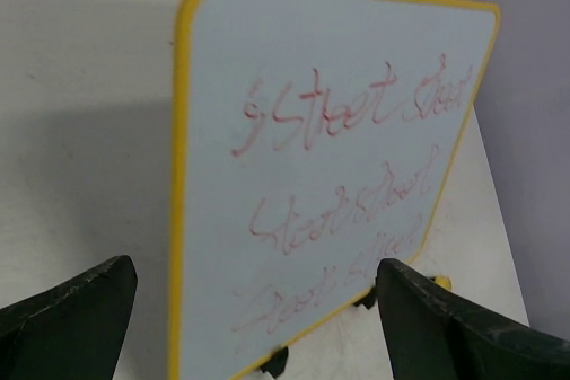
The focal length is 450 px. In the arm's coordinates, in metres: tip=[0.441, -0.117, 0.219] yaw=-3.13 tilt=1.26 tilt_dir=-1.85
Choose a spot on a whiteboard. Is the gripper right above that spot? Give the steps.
Whiteboard: at (324, 95)
Spot straight below the gripper: (66, 300)
Error right in the picture ~ 0.088 m
Error up in the picture ~ 0.117 m
Picture right, in the arm's axes = (cos(yaw), sin(yaw)) = (cos(-3.13), sin(-3.13)) = (-1.000, -0.012)
Picture up, in the arm's axes = (-sin(yaw), cos(yaw)) = (0.012, -1.000)
Move = error right * picture right + error up * picture up = 0.088 * (-1.000, -0.012) + 0.117 * (0.012, -1.000) = (-0.087, -0.118) m
Target = tip + move = (0.441, -0.117) + (-0.087, -0.118) = (0.354, -0.235) m
Length of the move = sqrt((-0.087)**2 + (-0.118)**2) = 0.147 m
Lined up (within 0.02 m)? 0.147 >= 0.02, so no
